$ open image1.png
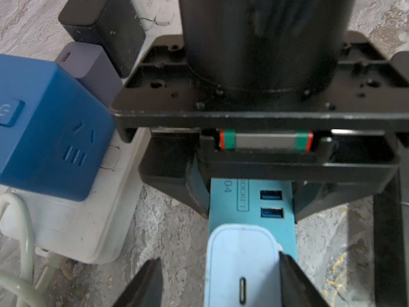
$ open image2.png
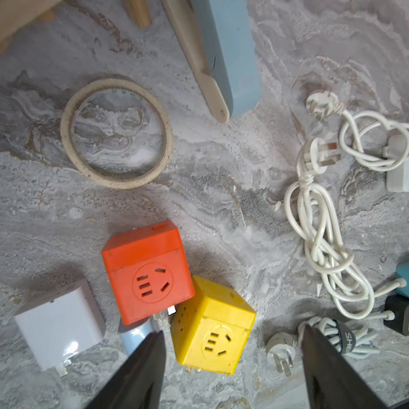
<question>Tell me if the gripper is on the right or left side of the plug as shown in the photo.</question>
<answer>left</answer>
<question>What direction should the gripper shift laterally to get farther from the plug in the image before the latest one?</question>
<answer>right</answer>
